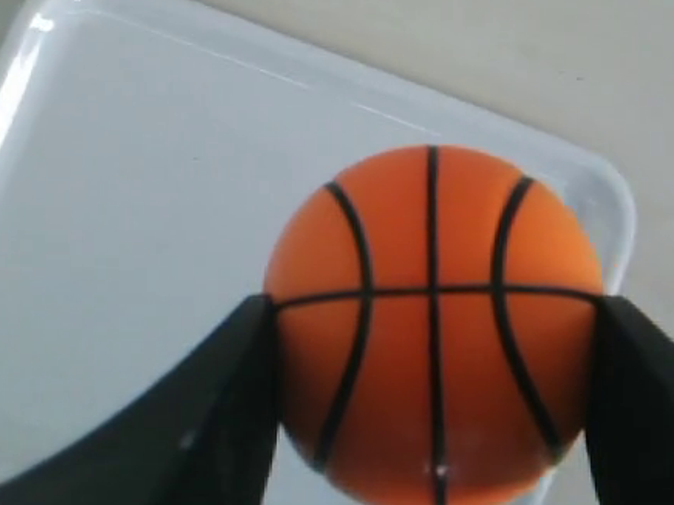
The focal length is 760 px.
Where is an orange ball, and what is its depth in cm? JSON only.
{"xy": [435, 281], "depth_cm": 10.4}
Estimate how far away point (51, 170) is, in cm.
30.4
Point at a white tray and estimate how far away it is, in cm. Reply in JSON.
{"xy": [150, 133], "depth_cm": 30.6}
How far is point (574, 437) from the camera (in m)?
0.111
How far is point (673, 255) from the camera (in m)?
0.313
